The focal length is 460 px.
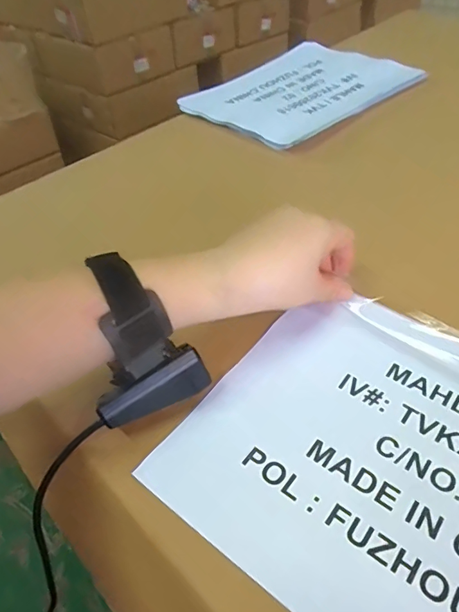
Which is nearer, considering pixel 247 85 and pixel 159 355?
pixel 159 355

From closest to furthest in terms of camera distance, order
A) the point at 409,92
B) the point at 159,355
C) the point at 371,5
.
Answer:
the point at 159,355
the point at 409,92
the point at 371,5

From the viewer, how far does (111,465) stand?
0.284 meters

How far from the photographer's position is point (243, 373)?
1.057ft

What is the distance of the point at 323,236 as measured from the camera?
31.0cm

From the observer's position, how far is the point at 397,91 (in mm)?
634

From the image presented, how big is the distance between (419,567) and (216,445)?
4.92 inches

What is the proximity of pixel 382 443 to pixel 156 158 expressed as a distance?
0.493m

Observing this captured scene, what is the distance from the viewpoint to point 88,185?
0.607m

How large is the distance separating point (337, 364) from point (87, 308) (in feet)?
0.577

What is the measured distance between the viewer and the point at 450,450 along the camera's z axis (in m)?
0.276

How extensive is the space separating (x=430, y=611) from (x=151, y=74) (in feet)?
6.820

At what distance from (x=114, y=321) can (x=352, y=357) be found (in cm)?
17.1

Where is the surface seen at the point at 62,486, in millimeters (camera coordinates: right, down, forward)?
(-107, 116, 297)

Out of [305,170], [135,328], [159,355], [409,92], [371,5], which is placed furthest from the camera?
[371,5]

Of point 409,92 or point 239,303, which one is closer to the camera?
point 239,303

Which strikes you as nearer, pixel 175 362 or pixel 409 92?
pixel 175 362

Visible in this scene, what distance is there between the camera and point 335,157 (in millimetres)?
535

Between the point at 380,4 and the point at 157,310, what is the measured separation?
277.6 cm

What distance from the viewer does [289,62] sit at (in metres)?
0.731

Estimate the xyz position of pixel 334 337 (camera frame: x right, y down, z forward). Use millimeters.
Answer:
(77, 23, 339)

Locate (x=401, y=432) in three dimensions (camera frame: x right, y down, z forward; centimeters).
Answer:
(10.6, 7.9, 28.6)

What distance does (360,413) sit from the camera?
0.298 meters
